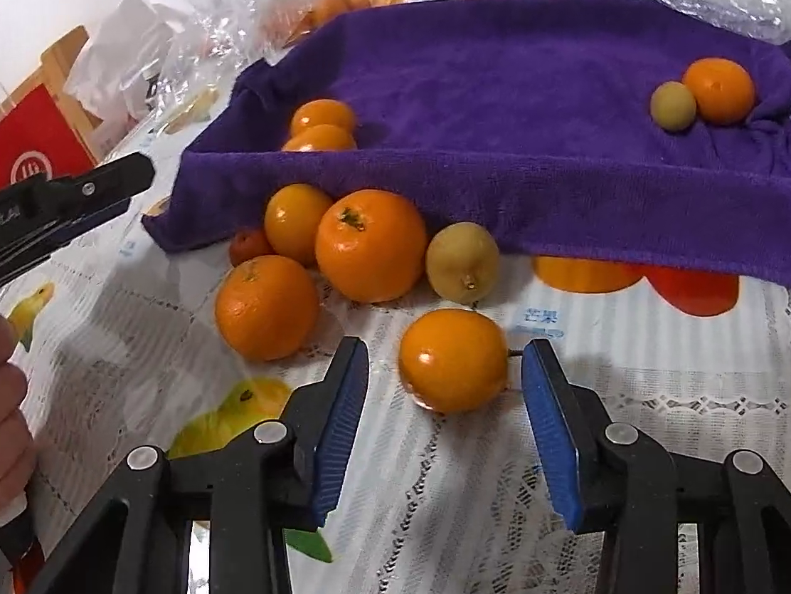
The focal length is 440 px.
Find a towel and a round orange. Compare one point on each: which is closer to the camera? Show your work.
Towel: pixel (503, 114), depth ≈ 23.2 cm
Round orange: pixel (373, 233), depth ≈ 14.6 cm
Compare the depths: 14.6 < 23.2
Closer to the camera: round orange
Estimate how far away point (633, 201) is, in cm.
14.0
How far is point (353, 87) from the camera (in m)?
0.294
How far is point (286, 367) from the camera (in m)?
0.153
